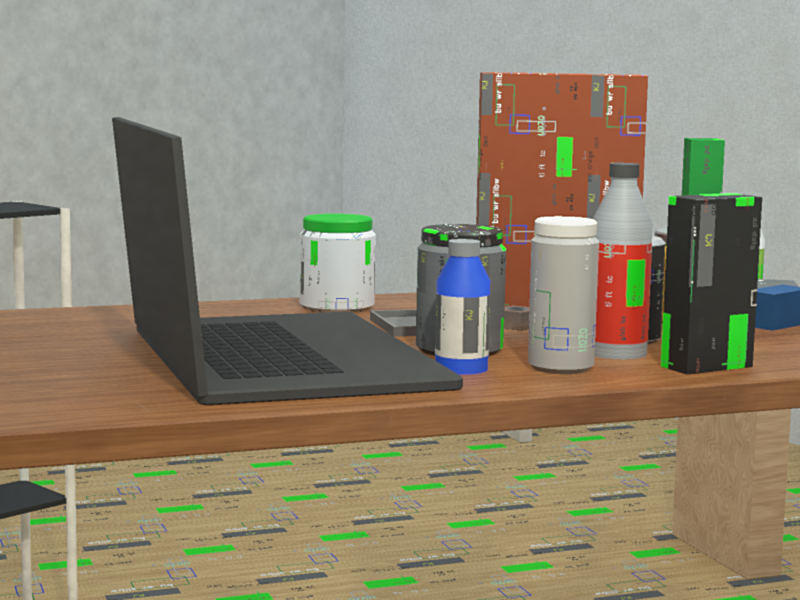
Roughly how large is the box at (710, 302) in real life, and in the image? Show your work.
True span ≈ 17.1 cm
Endpoints: (707, 371), (715, 194)
Apparent span = sqrt((715 - 707)^2 + (371 - 194)^2) = 177 px
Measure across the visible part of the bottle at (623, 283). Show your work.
True span ≈ 19.5 cm
Endpoints: (623, 163), (623, 358)
Apparent span = 358 - 163 = 195 px
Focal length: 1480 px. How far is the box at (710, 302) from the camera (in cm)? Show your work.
Depth = focal length * true span / apparent span = 1480 * 17.1 / 177 = 143.0 cm
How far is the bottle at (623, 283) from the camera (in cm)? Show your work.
Depth = focal length * true span / apparent span = 1480 * 19.5 / 195 = 148.0 cm
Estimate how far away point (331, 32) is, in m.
5.973
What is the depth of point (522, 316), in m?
1.632
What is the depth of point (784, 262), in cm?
473.8
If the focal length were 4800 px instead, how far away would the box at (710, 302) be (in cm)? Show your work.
Depth = focal length * true span / apparent span = 4800 * 17.1 / 177 = 463.7 cm
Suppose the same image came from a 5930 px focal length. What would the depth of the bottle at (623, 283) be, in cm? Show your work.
Depth = focal length * true span / apparent span = 5930 * 19.5 / 195 = 593.0 cm
